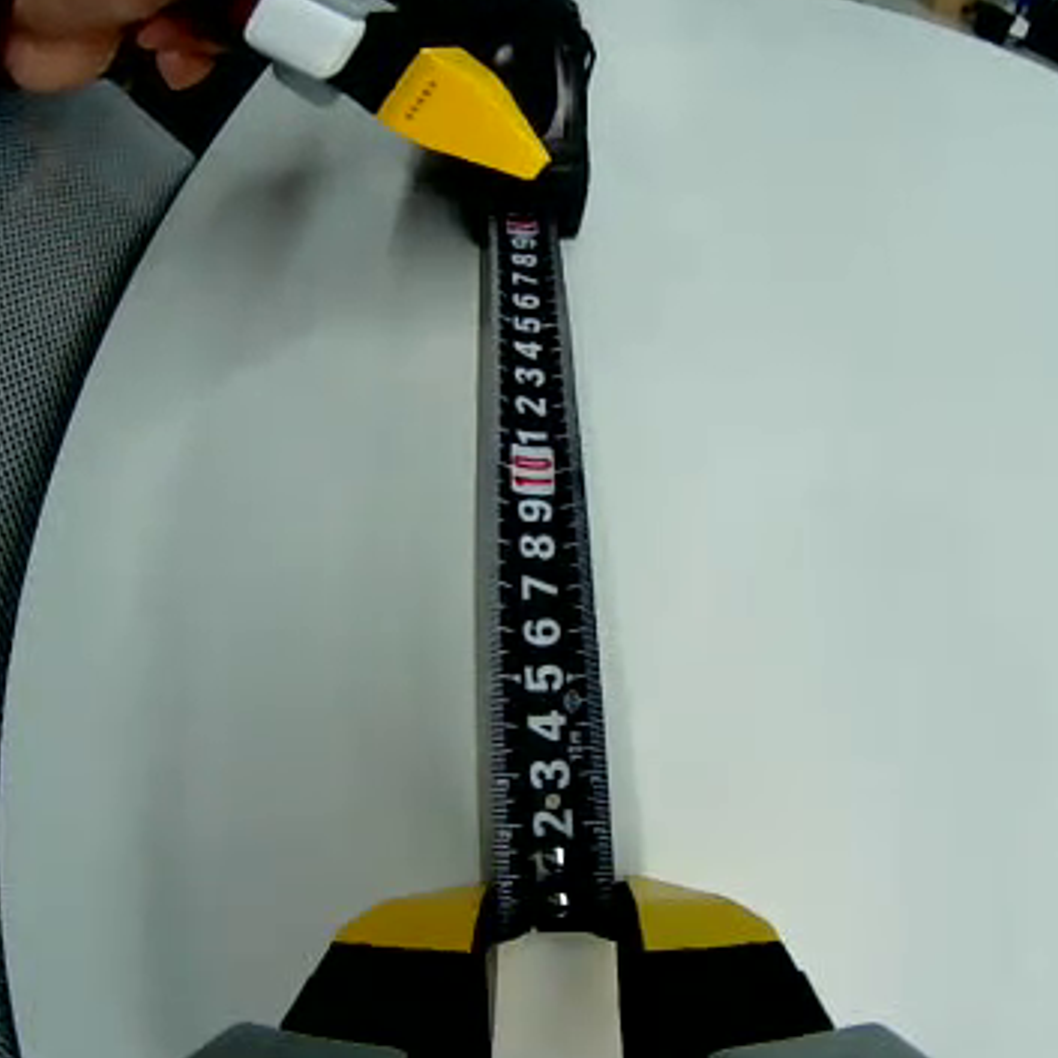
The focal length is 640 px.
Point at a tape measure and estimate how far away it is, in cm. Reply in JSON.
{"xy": [552, 852], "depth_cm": 11.5}
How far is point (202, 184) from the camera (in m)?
0.238
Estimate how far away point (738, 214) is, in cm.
19.9
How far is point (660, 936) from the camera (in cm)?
8.3
